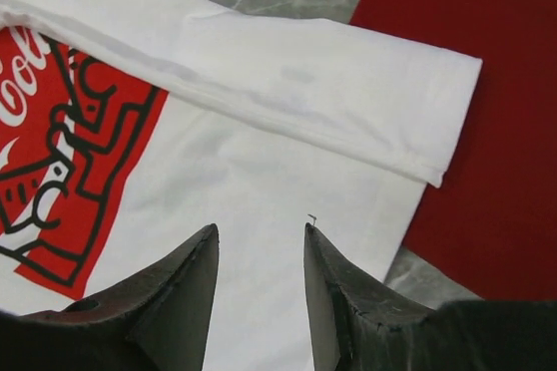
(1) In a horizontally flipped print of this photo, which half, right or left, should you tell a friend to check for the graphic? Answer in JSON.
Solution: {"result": "right"}
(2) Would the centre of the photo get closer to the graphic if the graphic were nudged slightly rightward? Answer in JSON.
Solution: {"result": "yes"}
